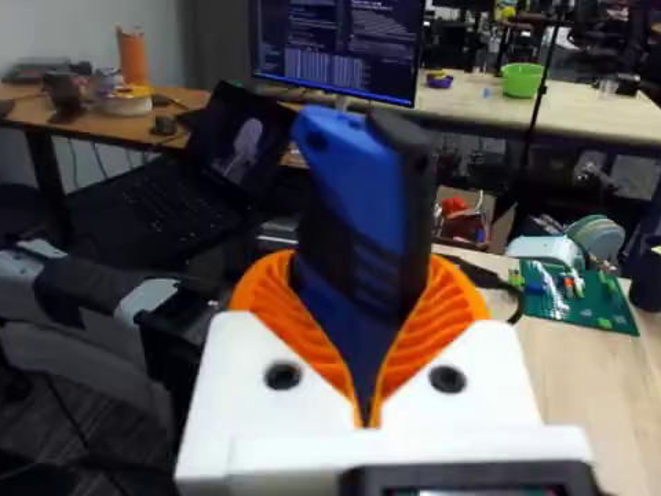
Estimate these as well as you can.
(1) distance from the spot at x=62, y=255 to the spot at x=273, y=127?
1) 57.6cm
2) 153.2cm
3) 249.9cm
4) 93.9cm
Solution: 1
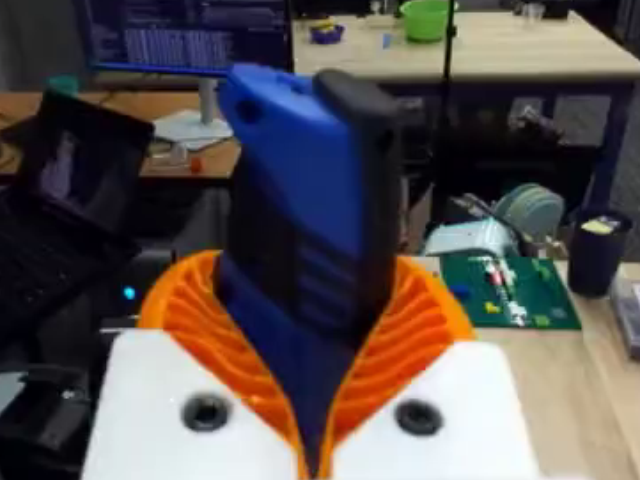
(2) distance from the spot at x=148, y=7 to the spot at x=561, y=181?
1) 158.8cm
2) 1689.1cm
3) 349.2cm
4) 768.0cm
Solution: 1
